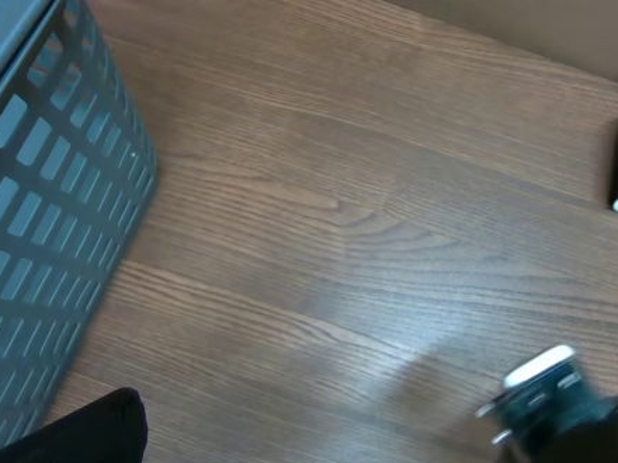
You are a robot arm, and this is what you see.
> Relative to my gripper, is the grey slatted plastic basket at [41, 183] on the left or the right? Reply in plain English.
The answer is left.
